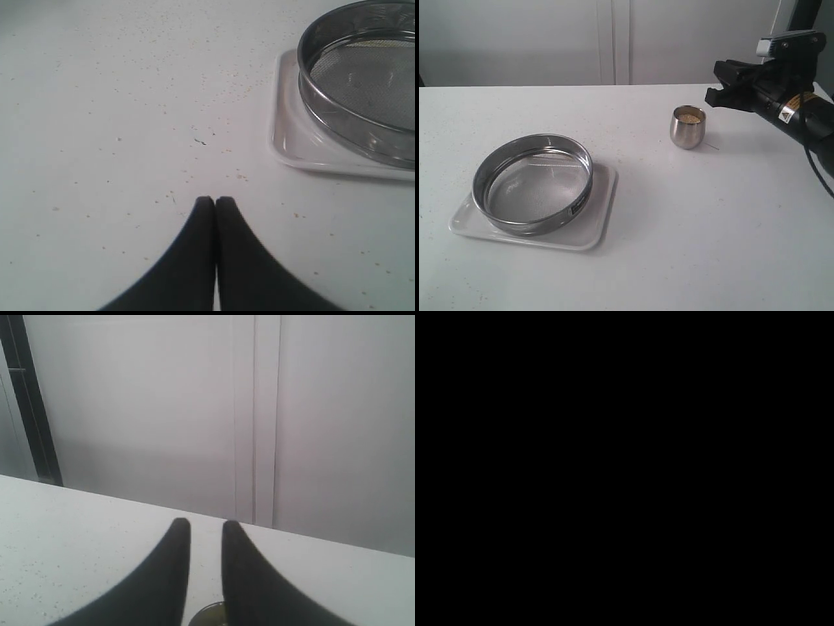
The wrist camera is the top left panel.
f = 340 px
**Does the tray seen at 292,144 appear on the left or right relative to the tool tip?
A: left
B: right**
B: right

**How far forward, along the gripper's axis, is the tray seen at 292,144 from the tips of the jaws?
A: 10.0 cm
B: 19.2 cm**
B: 19.2 cm

